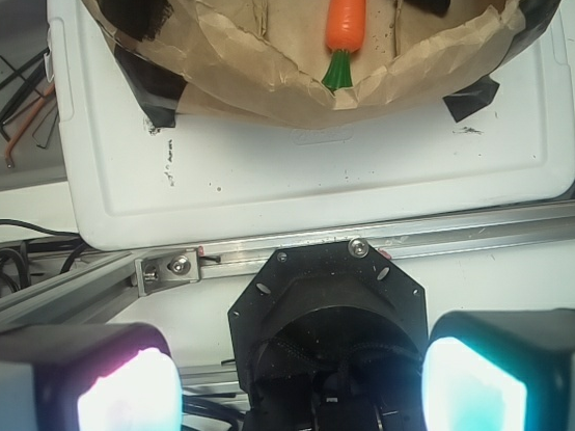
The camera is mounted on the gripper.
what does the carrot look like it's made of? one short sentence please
it looks like it's made of plastic.
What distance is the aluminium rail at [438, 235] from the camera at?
About 26.1cm
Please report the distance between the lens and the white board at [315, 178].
About 26.7cm
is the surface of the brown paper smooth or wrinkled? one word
wrinkled
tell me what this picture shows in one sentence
a robot's gripper with two glowing fingertips is facing a white plastic lid or board, with a toy carrot lying on brown paper near the top and metal rails running across the scene.
